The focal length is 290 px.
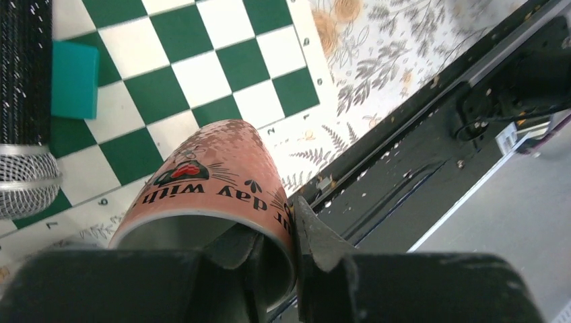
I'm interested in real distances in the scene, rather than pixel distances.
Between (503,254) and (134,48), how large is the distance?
0.517 m

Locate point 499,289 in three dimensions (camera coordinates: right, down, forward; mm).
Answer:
(23, 14, 31)

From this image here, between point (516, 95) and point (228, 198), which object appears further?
point (516, 95)

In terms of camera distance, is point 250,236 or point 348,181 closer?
point 250,236

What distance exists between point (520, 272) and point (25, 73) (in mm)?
613

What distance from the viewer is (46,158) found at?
0.602 feet

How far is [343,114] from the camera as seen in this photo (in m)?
0.287

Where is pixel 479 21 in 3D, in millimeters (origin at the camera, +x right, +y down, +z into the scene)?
(222, -165, 330)

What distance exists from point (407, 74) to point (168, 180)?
0.937 ft

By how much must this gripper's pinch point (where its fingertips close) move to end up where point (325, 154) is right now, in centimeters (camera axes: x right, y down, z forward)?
(4.1, -2.9, 13.8)

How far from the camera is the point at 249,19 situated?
0.791 ft

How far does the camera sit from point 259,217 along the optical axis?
3.75 inches

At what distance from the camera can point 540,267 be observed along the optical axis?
44.8 cm

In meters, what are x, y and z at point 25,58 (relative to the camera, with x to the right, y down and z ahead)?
(-0.154, -0.063, 0.170)

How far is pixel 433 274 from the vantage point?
32 millimetres

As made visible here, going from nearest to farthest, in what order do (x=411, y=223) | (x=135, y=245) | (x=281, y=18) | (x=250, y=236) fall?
(x=250, y=236), (x=135, y=245), (x=281, y=18), (x=411, y=223)

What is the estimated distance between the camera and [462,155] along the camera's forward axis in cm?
34.8

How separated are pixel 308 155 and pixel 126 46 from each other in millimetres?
175

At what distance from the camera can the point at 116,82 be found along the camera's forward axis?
215mm

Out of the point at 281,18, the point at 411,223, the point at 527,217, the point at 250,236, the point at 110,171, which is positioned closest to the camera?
the point at 250,236

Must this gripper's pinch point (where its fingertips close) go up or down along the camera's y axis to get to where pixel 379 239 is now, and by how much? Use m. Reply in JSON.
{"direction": "down", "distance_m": 0.065}

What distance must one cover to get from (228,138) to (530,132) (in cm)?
43.5

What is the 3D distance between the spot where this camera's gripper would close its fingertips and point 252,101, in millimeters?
130

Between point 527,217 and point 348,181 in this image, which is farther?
point 527,217

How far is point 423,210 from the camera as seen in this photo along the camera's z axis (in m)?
0.343

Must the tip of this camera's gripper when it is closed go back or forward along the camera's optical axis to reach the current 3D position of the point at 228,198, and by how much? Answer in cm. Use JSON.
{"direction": "back", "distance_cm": 5.5}

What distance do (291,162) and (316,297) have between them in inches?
8.88
